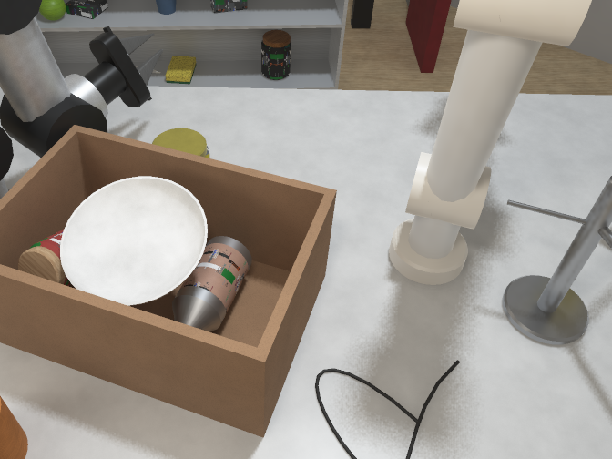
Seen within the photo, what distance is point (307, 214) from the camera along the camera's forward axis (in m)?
0.76

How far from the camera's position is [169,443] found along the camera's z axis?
0.67 meters

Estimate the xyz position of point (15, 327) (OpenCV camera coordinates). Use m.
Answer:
(-0.355, 0.120, 0.689)

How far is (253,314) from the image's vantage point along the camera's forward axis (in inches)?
31.27

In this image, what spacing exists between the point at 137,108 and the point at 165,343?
0.65 metres

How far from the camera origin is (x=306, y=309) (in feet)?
2.45

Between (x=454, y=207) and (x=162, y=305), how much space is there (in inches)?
16.22

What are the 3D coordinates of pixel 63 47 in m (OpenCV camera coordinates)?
(-0.707, -0.530, 1.650)

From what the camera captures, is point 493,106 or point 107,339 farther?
point 107,339

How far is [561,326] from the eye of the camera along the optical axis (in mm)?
802

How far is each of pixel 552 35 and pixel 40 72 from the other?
0.61m

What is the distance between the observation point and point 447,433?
2.296 ft

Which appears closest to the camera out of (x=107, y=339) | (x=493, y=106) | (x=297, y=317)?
(x=493, y=106)

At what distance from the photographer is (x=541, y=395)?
2.440 feet

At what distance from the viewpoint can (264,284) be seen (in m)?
0.83

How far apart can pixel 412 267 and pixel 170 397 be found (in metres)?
0.38

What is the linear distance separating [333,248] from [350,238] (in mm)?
34

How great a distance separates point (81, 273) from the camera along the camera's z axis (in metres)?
0.68

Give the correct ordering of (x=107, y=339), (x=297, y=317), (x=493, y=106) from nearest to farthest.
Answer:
(x=493, y=106) → (x=107, y=339) → (x=297, y=317)

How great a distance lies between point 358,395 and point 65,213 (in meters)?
0.47

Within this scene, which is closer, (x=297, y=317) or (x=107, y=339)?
(x=107, y=339)

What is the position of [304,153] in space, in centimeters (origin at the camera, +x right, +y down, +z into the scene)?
(-0.3, -13.6, 104.5)
